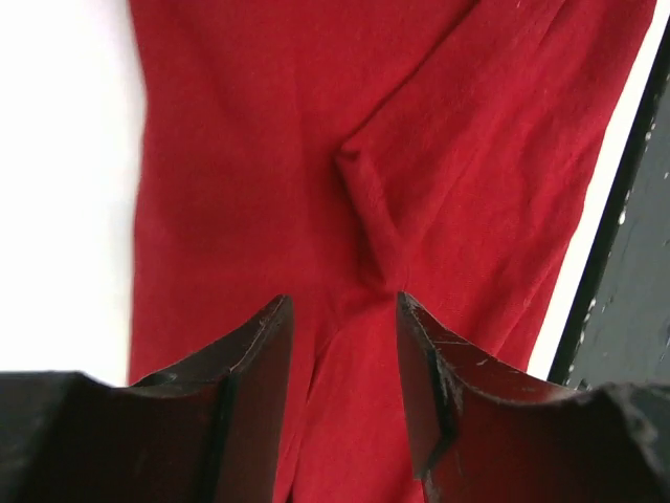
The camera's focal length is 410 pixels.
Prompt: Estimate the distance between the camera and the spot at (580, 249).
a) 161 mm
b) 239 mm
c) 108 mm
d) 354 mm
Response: b

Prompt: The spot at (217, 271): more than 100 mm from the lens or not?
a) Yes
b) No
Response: a

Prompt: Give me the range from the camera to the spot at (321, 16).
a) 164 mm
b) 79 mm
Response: a

